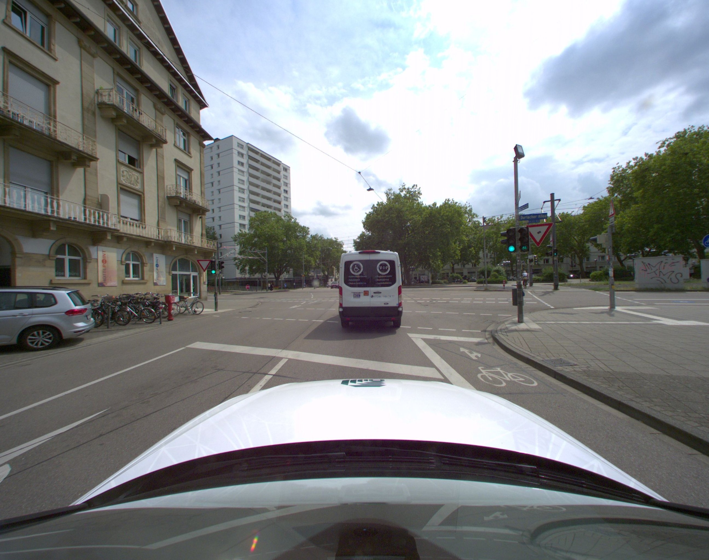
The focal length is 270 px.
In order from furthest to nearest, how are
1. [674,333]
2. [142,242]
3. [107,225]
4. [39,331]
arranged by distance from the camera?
[142,242], [107,225], [39,331], [674,333]

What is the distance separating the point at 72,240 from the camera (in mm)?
13401

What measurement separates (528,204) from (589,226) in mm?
74538

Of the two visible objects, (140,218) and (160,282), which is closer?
(140,218)

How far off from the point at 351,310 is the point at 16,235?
14.9 m

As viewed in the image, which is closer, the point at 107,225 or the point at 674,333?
the point at 674,333

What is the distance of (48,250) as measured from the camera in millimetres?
12283

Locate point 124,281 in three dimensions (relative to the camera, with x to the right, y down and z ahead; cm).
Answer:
(-1437, 17, 1621)

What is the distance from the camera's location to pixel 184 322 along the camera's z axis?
11.9m

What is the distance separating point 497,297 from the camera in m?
17.8

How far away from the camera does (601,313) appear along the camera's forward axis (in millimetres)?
9790

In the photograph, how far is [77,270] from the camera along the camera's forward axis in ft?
47.0

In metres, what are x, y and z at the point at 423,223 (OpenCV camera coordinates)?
(11.40, -9.67, 47.62)

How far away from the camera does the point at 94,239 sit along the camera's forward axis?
14.4 m

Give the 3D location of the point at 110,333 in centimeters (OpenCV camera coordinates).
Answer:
(-865, 189, 921)

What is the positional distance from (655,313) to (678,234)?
134 feet

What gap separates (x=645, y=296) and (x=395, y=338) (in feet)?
54.4

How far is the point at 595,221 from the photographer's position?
58224 mm

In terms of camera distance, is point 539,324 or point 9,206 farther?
point 9,206

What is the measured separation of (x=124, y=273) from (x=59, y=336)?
11.2 m

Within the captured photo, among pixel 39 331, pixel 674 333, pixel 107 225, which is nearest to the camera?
pixel 674 333

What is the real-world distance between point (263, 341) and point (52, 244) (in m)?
13.4

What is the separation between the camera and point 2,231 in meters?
10.8
